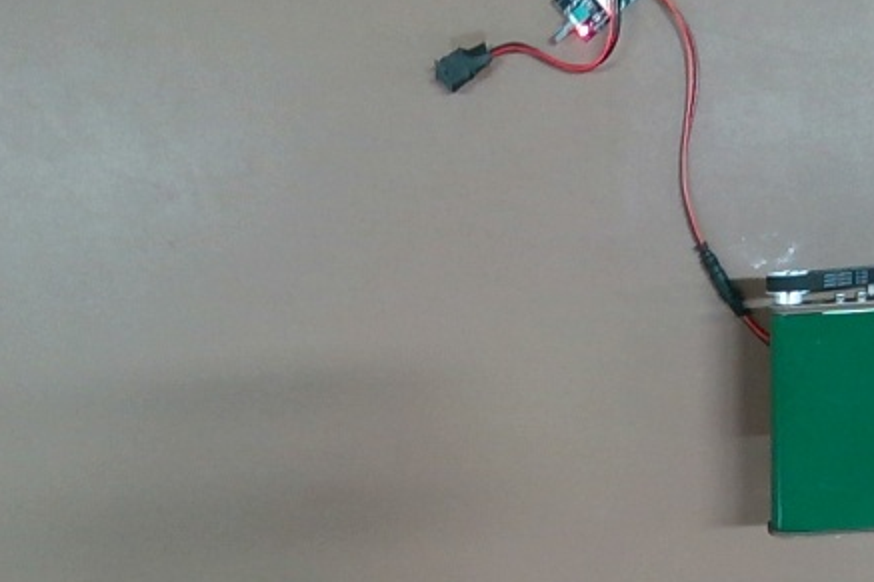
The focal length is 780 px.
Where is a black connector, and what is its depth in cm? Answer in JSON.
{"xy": [457, 67], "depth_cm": 51.8}
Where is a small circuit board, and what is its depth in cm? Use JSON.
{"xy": [583, 3], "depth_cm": 51.1}
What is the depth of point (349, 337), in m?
0.571
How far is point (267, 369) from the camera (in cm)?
57.7
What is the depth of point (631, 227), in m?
0.551
